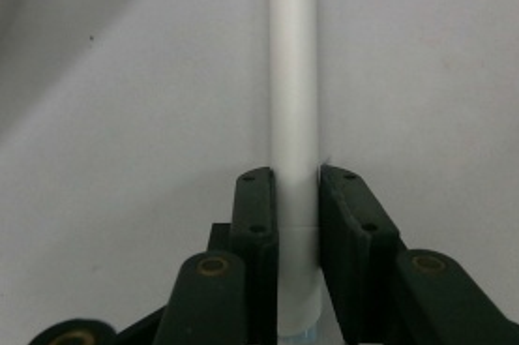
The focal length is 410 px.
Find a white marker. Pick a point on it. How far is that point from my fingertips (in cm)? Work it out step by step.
Where the fingertips would meet: pixel (296, 199), depth ≈ 11.4 cm
White marker: pixel (291, 89), depth ≈ 9.2 cm
Forward = object depth - fingertip depth = 9.2 - 11.4 = -2.2 cm
Right of the fingertips ≈ -0.3 cm
Down from the fingertips ≈ -2.6 cm
Distance = sqrt(forward^2 + right^2 + down^2) = sqrt((-2.2)^2 + (-0.3)^2 + (-2.6)^2) = 3.4 cm
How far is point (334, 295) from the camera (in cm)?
8.1
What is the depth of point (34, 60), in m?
0.116
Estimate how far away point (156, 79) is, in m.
0.116
